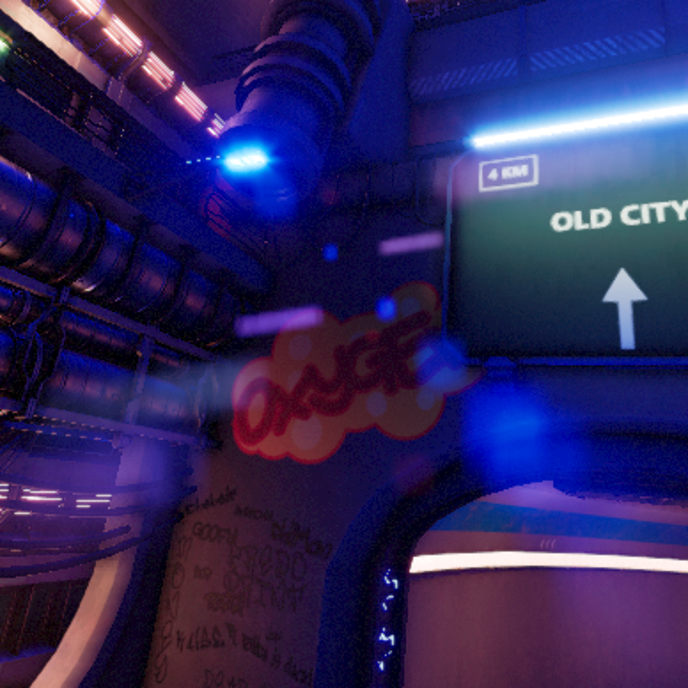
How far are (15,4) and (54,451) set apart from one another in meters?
12.2

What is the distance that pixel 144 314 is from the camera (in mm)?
13286

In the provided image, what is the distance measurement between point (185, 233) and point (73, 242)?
2.79 m

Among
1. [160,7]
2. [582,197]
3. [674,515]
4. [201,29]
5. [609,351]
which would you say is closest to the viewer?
[609,351]

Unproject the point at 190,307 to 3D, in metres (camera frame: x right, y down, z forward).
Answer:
(-3.74, -0.97, 13.94)

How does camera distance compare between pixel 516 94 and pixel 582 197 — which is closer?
pixel 582 197

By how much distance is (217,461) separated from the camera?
15671mm

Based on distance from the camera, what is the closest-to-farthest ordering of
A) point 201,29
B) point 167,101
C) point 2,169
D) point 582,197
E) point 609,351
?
point 2,169, point 609,351, point 582,197, point 167,101, point 201,29

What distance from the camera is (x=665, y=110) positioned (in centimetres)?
1169

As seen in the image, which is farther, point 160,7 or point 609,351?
point 160,7

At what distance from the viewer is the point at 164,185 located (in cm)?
1115

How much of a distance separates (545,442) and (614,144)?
7.48 meters

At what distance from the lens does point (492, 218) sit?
1341 cm

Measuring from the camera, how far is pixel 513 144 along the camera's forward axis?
44.4ft

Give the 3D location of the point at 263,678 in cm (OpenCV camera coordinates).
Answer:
(-178, 728, 1364)

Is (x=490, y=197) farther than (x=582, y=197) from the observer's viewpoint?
Yes

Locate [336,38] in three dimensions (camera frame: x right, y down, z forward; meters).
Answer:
(-0.22, -8.52, 14.82)

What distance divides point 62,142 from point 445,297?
8.57m

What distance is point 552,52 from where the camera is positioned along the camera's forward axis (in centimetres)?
1626

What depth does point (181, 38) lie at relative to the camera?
24.2m

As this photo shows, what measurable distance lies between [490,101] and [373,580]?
47.7 ft

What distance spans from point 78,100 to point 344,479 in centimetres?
1369

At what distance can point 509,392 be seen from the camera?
12542mm
